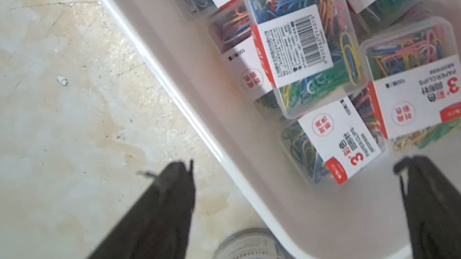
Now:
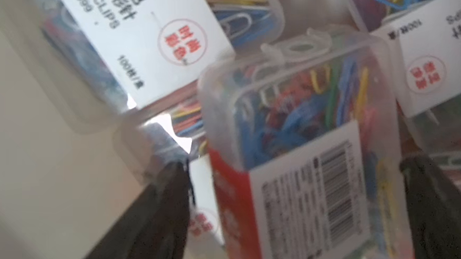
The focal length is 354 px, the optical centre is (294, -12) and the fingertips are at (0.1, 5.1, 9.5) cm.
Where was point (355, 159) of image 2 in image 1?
[317, 24]
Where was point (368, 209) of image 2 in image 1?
[330, 52]
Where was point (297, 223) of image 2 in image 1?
[285, 51]
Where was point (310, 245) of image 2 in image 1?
[294, 63]
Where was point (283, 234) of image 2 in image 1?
[278, 55]
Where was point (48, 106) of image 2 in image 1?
[173, 7]
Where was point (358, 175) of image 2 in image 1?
[320, 33]
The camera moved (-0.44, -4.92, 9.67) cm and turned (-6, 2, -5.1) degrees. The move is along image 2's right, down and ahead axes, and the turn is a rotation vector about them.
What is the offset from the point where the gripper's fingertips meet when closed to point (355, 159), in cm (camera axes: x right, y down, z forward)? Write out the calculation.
Same point in image 1: (317, 24)
Lens distortion: small
Without the rotation = (317, 24) rotated by (6, -2, 5.1) degrees = (303, -12)
Shift in y = -12 - 159 = -171 px
Pixels from centre = -12 - (-12) = 0 px
Depth = (focal length * move down - pixels from centre * move ahead) / shift = (354 * (-4.92) - 0 * 9.67) / (-171) = (-1741.68 - 0) / (-171) = -1741.68 / (-171) = 10.2 cm
Right of the camera ≈ 1.8 cm
Down from the camera ≈ 4.6 cm
Offset = (right, down, depth) - fingertips = (1.8, 4.6, 10.2) - (0.1, 5.1, 9.5) = (1.7, -0.5, 0.7) cm
Would the fingertips close on that exact spot? maybe
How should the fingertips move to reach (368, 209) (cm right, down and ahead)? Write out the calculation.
Same point in image 1: (330, 52)
Lens distortion: small
Without the rotation = (330, 52) rotated by (6, -2, 5.1) degrees = (313, 17)
Shift in y = 17 - 209 = -192 px
Pixels from centre = 17 - (-12) = 29 px
Depth = (focal length * move down - pixels from centre * move ahead) / shift = (354 * (-4.92) - 29 * 9.67) / (-192) = (-1741.68 - 280.43) / (-192) = -2022.11 / (-192) = 10.5 cm
Right of the camera ≈ 2.2 cm
Down from the camera ≈ 6.1 cm
Offset = (right, down, depth) - fingertips = (2.2, 6.1, 10.5) - (0.1, 5.1, 9.5) = (2.1, 1.0, 1.0) cm
Would the fingertips close on that exact spot? maybe
